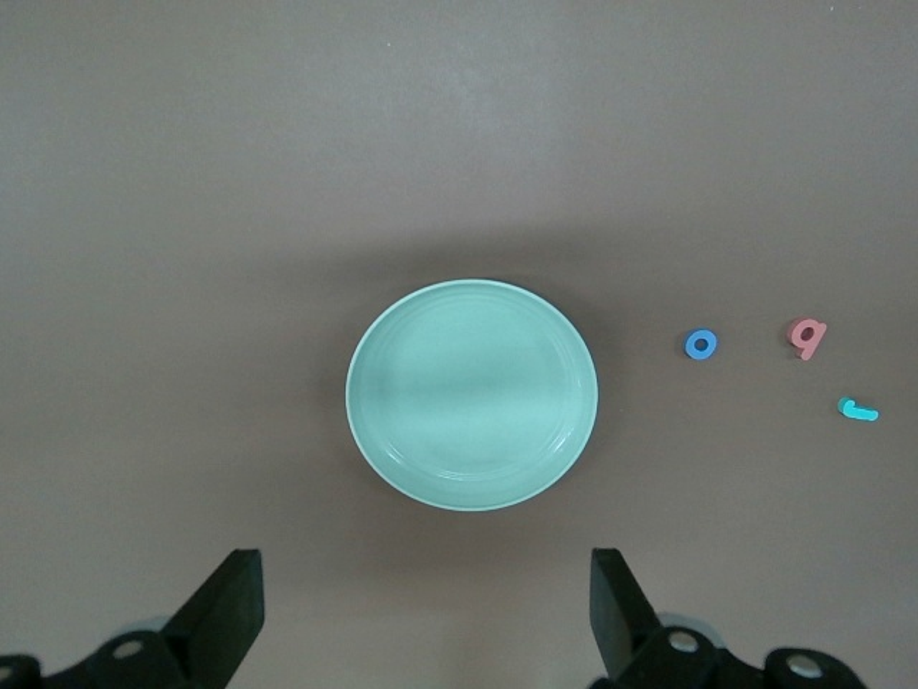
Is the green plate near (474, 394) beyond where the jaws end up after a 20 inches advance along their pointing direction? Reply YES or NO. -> NO.
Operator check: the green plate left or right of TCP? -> Right.
